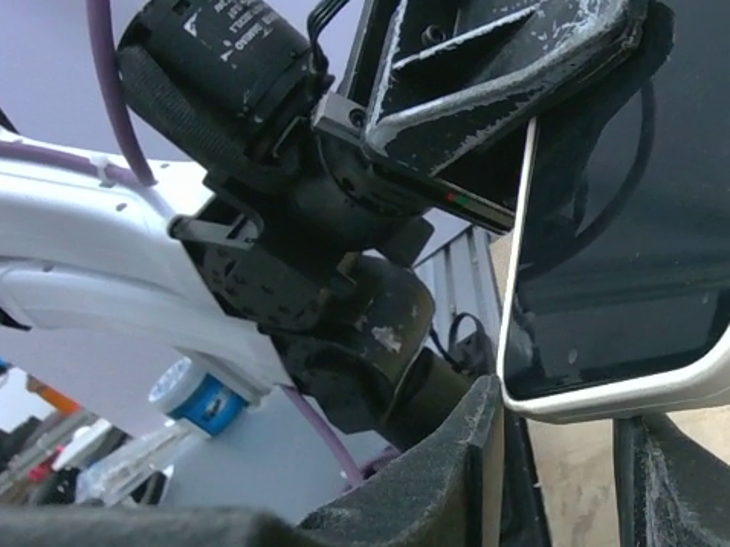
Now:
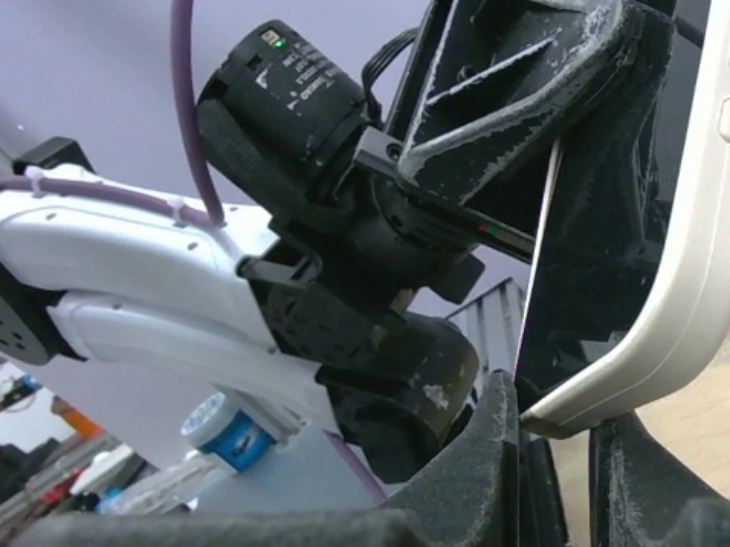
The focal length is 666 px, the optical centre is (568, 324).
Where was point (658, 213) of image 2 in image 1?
moved
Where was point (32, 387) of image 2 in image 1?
[4, 366]
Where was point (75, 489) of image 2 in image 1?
[57, 465]
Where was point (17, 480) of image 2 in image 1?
[0, 460]
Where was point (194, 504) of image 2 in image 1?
[170, 472]
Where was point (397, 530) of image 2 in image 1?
on the gripper
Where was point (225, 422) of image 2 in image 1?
[193, 386]
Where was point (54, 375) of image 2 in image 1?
[16, 349]
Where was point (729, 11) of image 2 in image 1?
moved
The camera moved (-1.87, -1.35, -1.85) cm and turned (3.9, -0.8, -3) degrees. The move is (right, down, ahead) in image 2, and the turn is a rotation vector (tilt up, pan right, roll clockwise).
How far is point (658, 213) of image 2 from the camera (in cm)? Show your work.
Same point in image 1: it moved, so can't triangulate
Depth ≈ 11.6 cm
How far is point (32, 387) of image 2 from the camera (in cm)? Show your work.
Same point in image 1: (4, 366)
Lens distortion: too large to triangulate
Depth ≈ 122.1 cm
